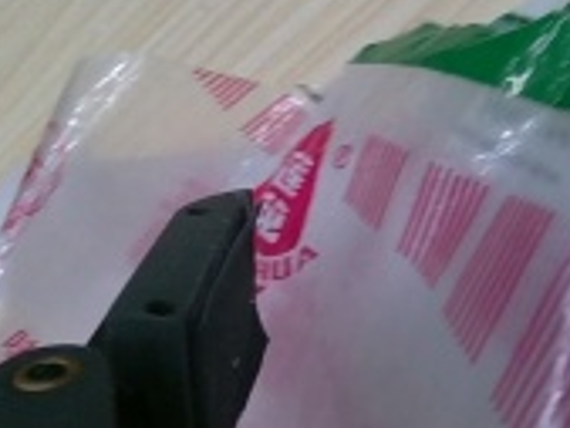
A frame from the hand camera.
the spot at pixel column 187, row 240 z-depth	9 centimeters.
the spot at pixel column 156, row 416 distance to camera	7 centimeters.
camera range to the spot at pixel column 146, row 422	8 centimeters.
